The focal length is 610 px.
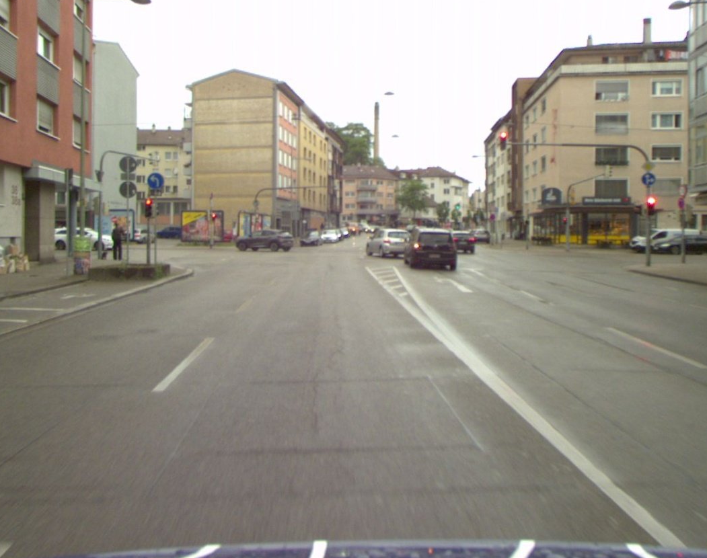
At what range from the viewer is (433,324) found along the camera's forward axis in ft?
35.0

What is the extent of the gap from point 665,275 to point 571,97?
3403cm

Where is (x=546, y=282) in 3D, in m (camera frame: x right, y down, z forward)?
(6.11, 0.04, 20.04)

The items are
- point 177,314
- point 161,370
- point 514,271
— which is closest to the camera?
point 161,370

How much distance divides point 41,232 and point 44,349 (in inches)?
628

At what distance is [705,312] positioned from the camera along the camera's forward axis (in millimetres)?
13479

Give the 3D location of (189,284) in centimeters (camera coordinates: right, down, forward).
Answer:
(-533, 11, 1951)

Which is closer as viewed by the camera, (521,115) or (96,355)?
(96,355)

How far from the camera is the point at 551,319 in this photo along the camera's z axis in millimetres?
11467

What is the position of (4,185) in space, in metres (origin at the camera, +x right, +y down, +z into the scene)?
(-11.41, -3.07, 19.19)

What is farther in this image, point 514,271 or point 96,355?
point 514,271

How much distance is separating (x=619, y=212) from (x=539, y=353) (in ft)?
175

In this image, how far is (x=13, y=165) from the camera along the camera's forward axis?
63.7 ft

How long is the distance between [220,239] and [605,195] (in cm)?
3340

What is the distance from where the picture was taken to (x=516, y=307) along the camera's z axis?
13.0m

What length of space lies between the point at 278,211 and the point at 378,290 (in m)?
54.2

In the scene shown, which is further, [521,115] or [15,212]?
[521,115]

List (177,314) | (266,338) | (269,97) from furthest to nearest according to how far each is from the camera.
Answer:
(269,97)
(177,314)
(266,338)

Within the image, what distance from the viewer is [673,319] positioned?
39.9 feet

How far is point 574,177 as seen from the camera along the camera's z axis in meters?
53.6

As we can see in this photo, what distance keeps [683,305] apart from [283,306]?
30.8 ft

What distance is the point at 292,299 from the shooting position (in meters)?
14.8

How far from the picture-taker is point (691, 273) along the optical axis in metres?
24.0
